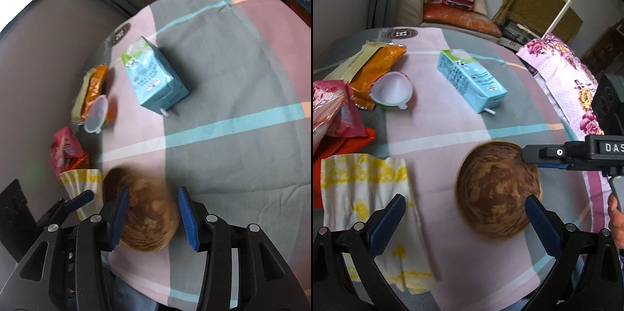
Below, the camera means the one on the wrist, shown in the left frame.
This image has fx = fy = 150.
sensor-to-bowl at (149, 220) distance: 6.1 inches
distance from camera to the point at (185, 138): 6.1 inches
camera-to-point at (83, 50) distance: 18.8 inches
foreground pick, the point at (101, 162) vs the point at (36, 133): the point at (101, 162)
